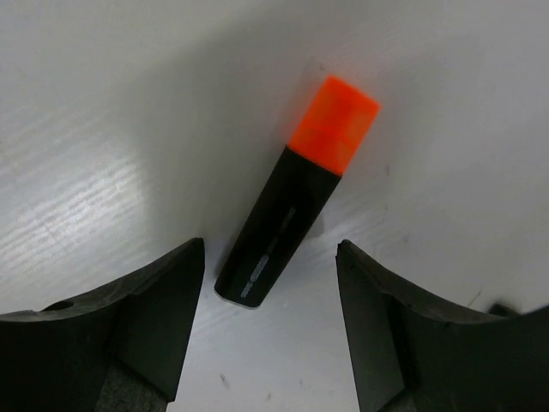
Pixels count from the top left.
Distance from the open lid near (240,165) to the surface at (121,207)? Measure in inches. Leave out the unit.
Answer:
not in the image
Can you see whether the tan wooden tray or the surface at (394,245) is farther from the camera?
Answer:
no tan wooden tray in this image
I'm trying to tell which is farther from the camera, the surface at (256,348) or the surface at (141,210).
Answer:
surface at (256,348)
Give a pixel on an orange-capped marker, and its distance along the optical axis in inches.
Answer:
(293,194), 5.4 in
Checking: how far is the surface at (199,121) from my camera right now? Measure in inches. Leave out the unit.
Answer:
5.2
